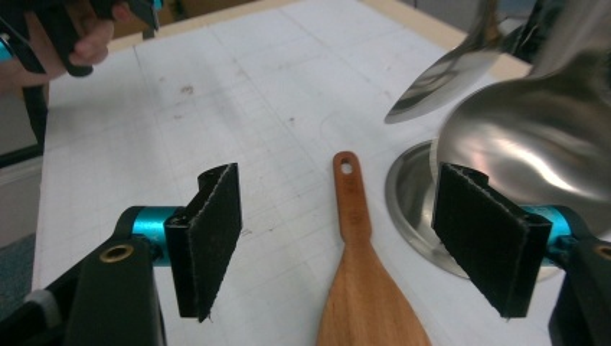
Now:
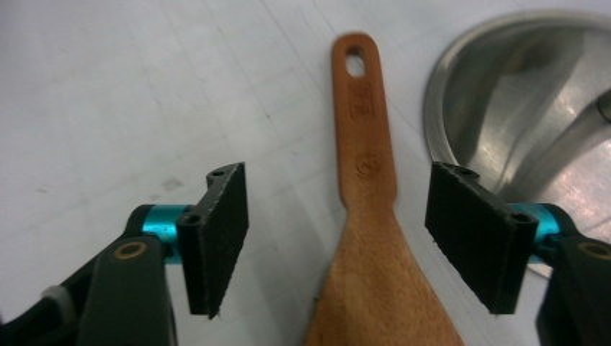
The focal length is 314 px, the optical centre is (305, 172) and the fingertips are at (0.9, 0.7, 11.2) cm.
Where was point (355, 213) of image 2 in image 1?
[349, 241]
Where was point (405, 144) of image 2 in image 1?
[375, 208]
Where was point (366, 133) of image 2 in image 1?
[353, 202]
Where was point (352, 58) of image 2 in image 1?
[344, 164]
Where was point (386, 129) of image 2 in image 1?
[364, 200]
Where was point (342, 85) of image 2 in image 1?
[339, 178]
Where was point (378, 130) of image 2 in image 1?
[360, 200]
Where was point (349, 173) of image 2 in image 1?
[345, 222]
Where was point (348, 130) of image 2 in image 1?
[343, 201]
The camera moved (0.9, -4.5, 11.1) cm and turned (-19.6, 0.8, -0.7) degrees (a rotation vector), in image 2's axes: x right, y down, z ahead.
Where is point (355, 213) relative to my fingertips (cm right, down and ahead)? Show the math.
In image 1: (349, 241)
Lens distortion: small
With the camera's turn undone = (349, 241) rotated by (19.6, -0.8, 0.7) degrees = (344, 133)
Disparity in y = 133 - 213 = -80 px
Pixels from centre = 133 - 172 = -39 px
Depth = (focal length · move down - pixels from centre · move ahead) / disparity = (314 · (-4.5) - (-39) · 11.1) / (-80) = (-1413 - (-432.9)) / (-80) = -980.1 / (-80) = 12.3 cm
Right of the camera = (x - centre x) · depth / focal length = (355 - 305) · 12.3 / 314 = 2.0 cm
Down from the camera = (y - centre y) · depth / focal length = (213 - 172) · 12.3 / 314 = 1.6 cm
Offset = (right, down, depth) - fingertips = (2.0, 1.6, 12.3) - (0.9, 0.7, 11.2) = (1.1, 0.9, 1.1) cm
Would closing now pinch that exact spot? maybe
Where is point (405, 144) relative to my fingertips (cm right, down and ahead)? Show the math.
In image 1: (375, 208)
Lens distortion: small
With the camera's turn undone = (375, 208) rotated by (19.6, -0.8, 0.7) degrees = (372, 100)
Disparity in y = 100 - 144 = -44 px
Pixels from centre = 100 - 172 = -72 px
Depth = (focal length · move down - pixels from centre · move ahead) / disparity = (314 · (-4.5) - (-72) · 11.1) / (-44) = (-1413 - (-799.2)) / (-44) = -613.8 / (-44) = 13.9 cm
Right of the camera = (x - centre x) · depth / focal length = (405 - 305) · 13.9 / 314 = 4.4 cm
Down from the camera = (y - centre y) · depth / focal length = (144 - 172) · 13.9 / 314 = -1.2 cm
Offset = (right, down, depth) - fingertips = (4.4, -1.2, 13.9) - (0.9, 0.7, 11.2) = (3.5, -1.9, 2.7) cm
Would closing now pinch that exact spot? no
